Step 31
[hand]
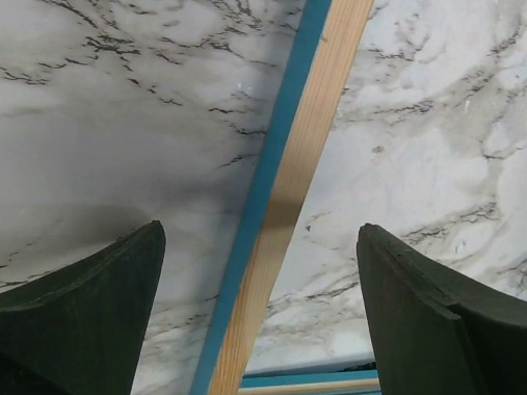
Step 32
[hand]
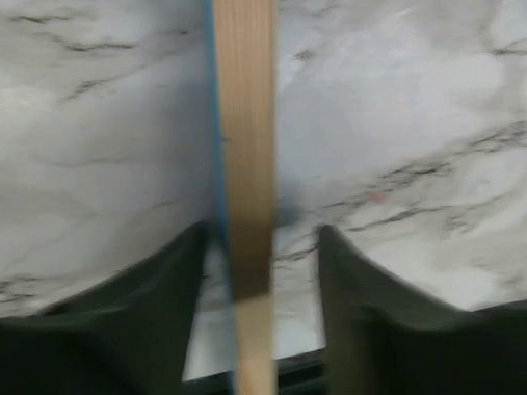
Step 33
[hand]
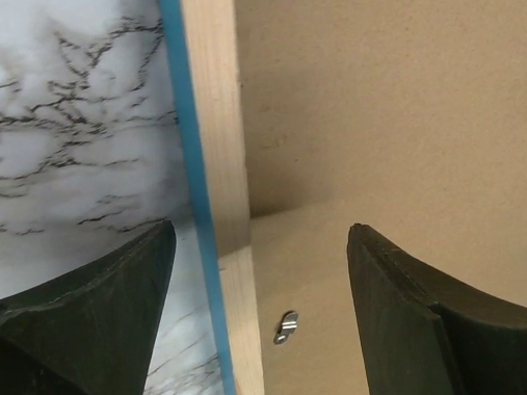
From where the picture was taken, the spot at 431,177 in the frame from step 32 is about 16.7 centimetres away.
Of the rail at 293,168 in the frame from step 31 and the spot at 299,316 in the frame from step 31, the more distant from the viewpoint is the spot at 299,316 in the frame from step 31.
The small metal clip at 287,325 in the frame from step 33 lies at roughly 20.1 centimetres from the camera.
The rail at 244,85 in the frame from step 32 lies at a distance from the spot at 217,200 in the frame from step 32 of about 5.3 centimetres.
